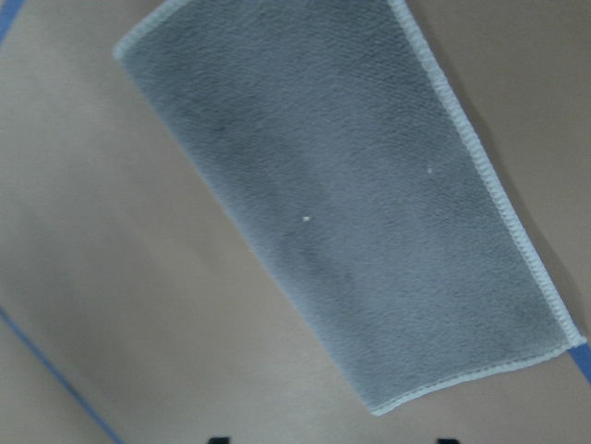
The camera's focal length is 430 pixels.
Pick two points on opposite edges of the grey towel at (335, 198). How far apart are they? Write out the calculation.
True span ≈ 13.3 cm
Endpoints: (257, 255), (461, 110)
Span in pixels = √((461 - 257)² + (255 - 110)²) = 250 px
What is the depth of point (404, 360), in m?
0.244
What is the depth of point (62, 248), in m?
0.315
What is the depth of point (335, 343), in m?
0.255
